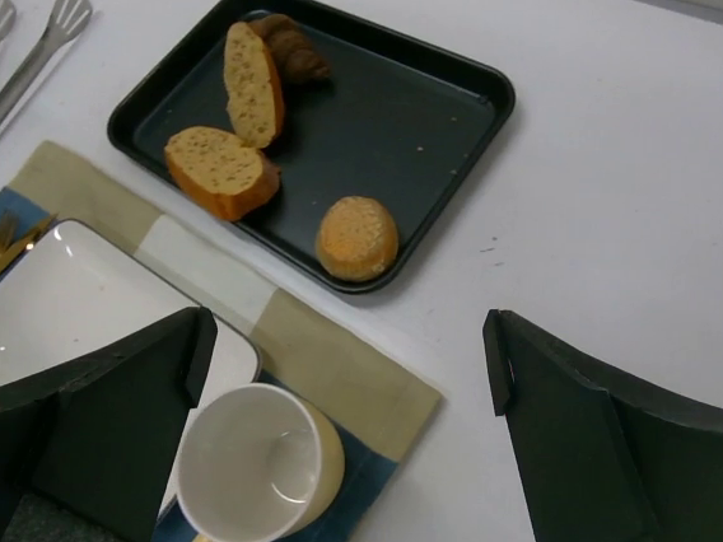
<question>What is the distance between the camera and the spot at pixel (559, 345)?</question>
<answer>Approximately 110 millimeters.</answer>
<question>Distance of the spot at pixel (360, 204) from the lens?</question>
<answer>Depth: 381 millimeters.</answer>
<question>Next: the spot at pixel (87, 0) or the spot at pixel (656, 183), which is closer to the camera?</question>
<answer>The spot at pixel (656, 183) is closer.</answer>
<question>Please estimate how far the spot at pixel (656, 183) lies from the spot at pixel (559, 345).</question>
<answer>342 millimeters</answer>
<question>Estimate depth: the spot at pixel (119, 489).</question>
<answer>I'd say 104 millimeters.</answer>
